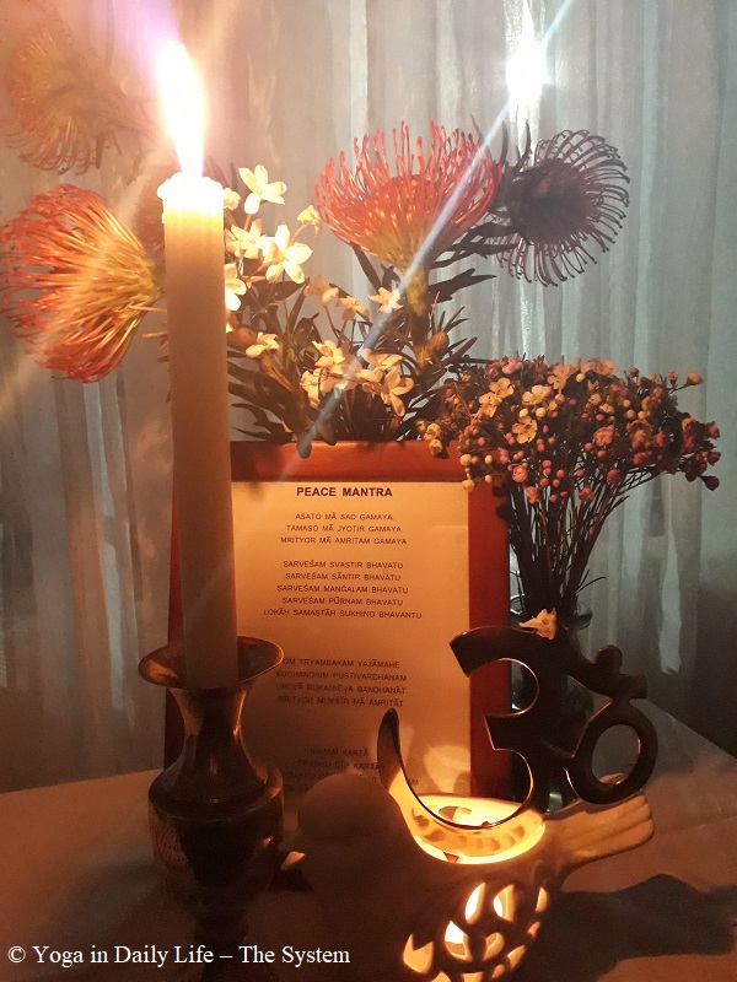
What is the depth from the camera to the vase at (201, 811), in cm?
32.4
